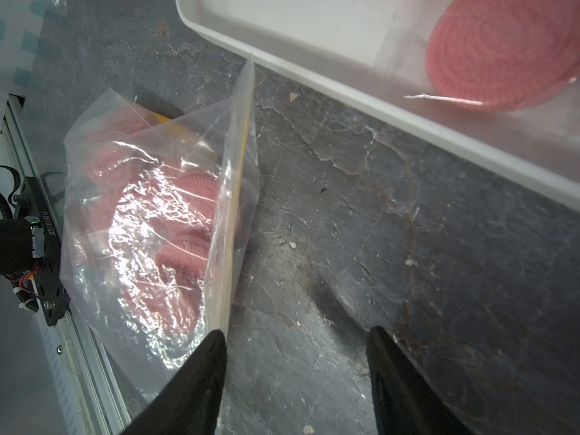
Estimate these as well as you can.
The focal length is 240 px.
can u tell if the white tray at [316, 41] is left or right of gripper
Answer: right
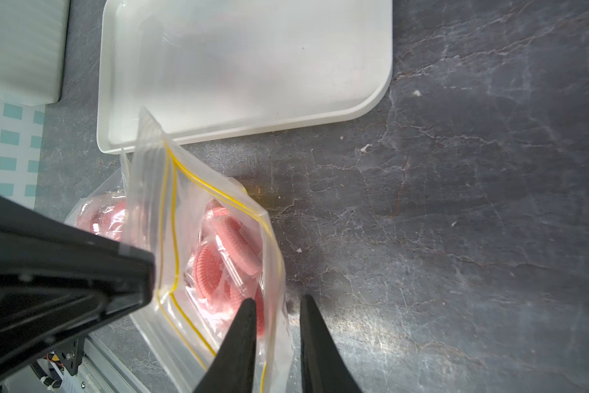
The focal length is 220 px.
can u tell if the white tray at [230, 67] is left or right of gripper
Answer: left
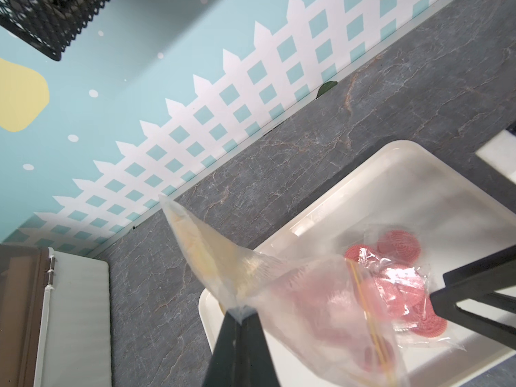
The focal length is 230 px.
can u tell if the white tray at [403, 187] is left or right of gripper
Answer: right
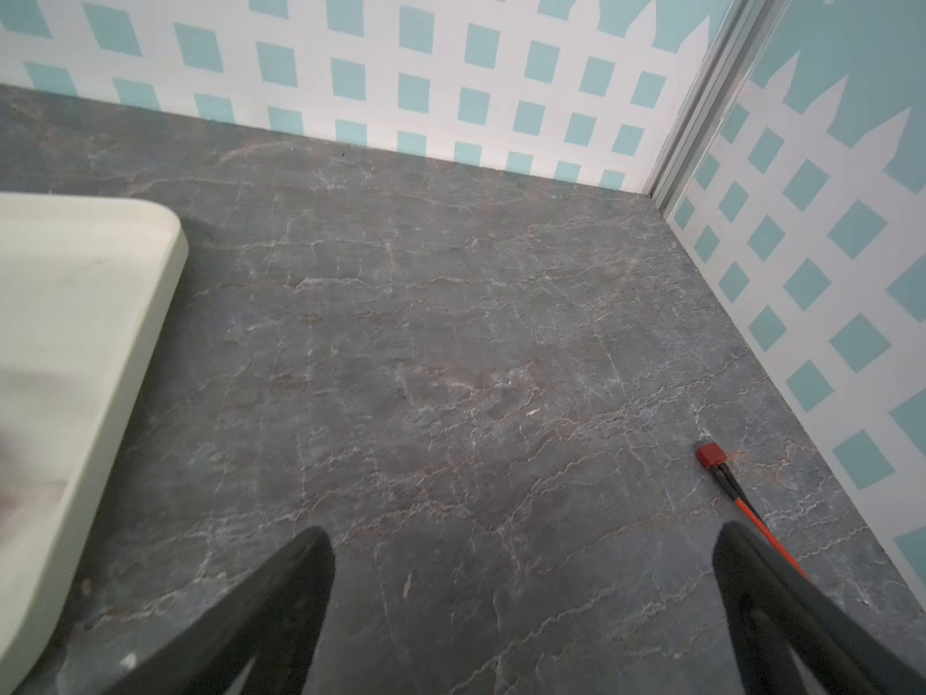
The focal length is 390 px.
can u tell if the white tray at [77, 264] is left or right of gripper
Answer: left
